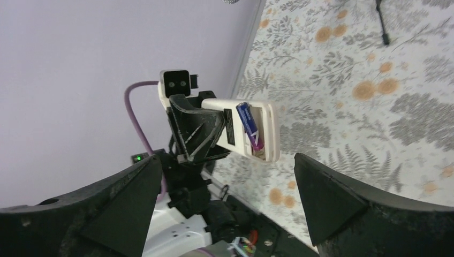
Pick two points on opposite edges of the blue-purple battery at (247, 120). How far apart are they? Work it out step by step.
Actual size ≈ 4.3 cm
Edge pixels: (241, 103), (259, 149)
Size in pixels = √((259 − 241)² + (149 − 103)²) = 49 px
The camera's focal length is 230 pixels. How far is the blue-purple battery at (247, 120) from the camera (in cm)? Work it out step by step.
Distance from the camera = focal length × actual size / size in pixels = 230 × 4.3 / 49 = 20.2 cm
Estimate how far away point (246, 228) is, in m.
0.569
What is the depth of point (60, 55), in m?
0.535
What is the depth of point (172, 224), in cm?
41.3
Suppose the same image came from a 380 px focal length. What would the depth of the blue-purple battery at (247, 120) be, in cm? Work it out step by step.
Distance from the camera = focal length × actual size / size in pixels = 380 × 4.3 / 49 = 33.3 cm
